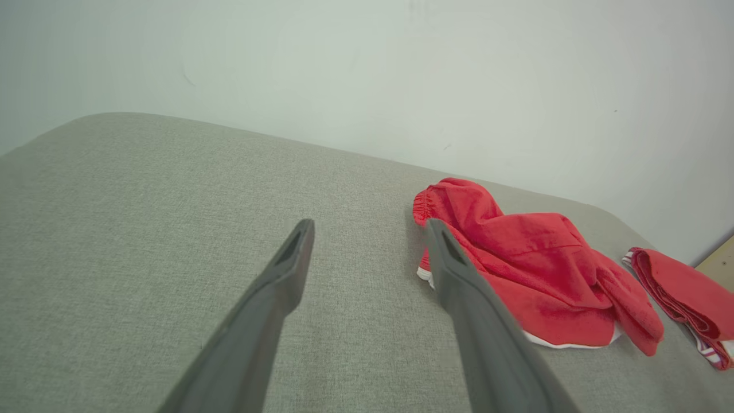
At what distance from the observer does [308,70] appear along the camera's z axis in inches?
21.33

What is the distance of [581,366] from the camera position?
0.784 ft

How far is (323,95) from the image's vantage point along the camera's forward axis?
56.9 centimetres

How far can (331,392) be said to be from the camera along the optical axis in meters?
0.175

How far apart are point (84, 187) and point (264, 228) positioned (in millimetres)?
172

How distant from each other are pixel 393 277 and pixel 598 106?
0.709 m

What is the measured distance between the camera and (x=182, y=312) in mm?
186

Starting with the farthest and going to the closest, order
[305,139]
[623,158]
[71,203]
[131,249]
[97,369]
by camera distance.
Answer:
[623,158] → [305,139] → [71,203] → [131,249] → [97,369]

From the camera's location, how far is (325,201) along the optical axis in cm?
31.6

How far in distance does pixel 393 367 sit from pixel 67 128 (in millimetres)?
458

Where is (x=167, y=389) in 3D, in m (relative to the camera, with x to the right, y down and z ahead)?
(-0.113, 0.109, 0.155)

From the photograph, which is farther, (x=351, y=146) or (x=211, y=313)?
(x=351, y=146)

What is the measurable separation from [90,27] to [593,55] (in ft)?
3.210

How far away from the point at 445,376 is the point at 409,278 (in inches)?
3.20

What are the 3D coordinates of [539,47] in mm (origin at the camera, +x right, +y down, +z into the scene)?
(356, -309, 556)

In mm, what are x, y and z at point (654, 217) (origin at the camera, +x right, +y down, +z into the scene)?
(928, 61, 852)

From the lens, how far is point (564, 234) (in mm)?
252

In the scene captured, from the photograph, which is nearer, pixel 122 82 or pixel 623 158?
pixel 122 82

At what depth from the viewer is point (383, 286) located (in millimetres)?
243

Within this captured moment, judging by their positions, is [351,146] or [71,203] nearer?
[71,203]

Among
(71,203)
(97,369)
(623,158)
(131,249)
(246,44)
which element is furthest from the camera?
(623,158)

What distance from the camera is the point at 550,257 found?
0.253 metres

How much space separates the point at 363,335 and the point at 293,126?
1.608 ft
